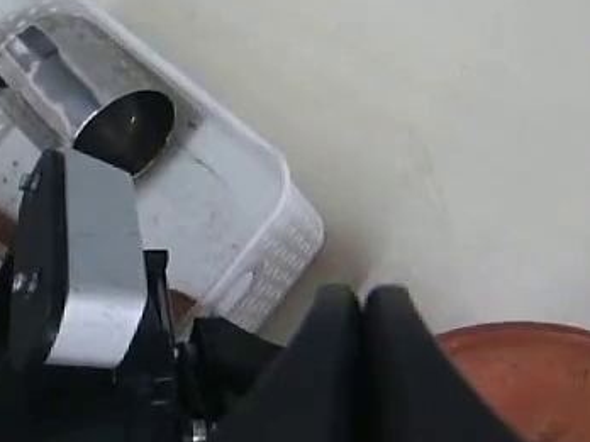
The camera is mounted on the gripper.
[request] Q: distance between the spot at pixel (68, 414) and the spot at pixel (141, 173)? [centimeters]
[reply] about 23.7 cm
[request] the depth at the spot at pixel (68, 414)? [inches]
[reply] about 9.2 in
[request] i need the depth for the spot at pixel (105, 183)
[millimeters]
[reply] about 254 mm
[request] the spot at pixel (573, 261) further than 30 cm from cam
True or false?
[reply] true
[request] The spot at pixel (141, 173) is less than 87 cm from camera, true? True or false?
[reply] true
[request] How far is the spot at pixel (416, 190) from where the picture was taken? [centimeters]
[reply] about 41.2 cm
